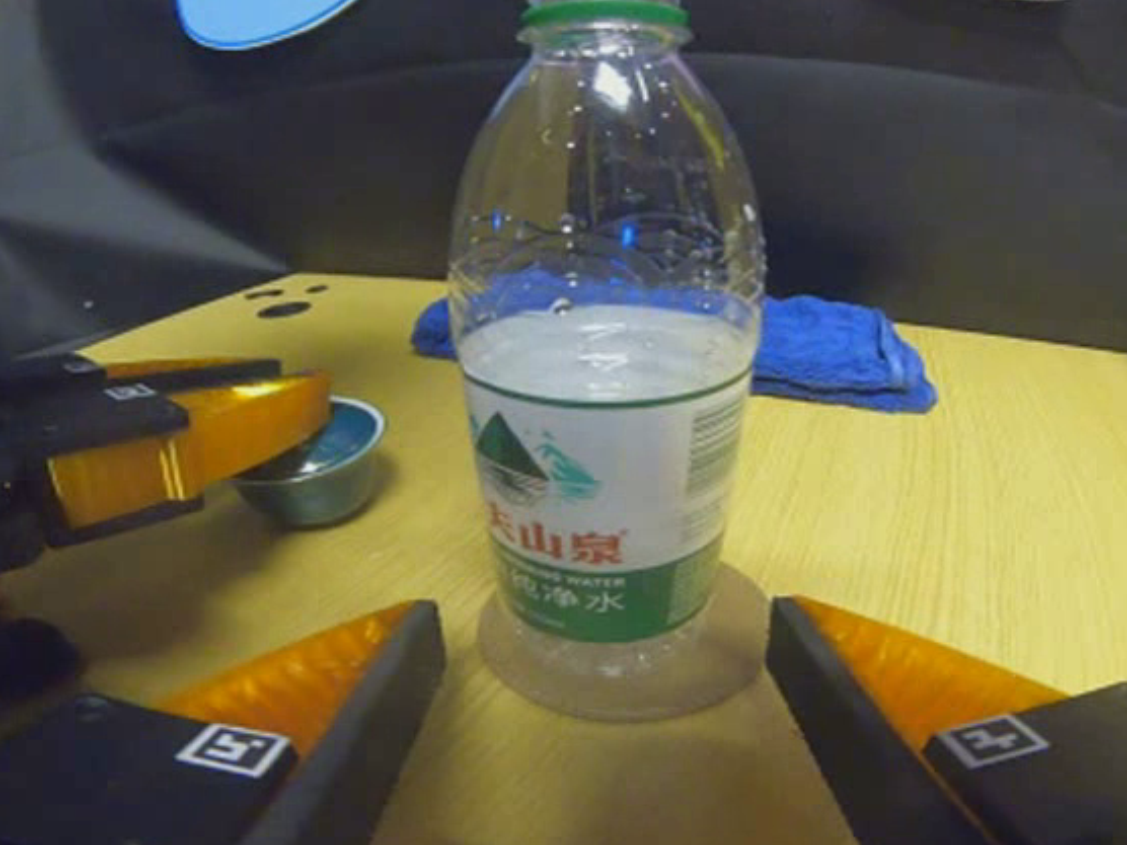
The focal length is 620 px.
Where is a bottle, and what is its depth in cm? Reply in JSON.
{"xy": [607, 238], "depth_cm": 11.5}
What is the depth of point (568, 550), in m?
0.145
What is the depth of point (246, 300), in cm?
59.5
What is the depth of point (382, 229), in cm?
60.9
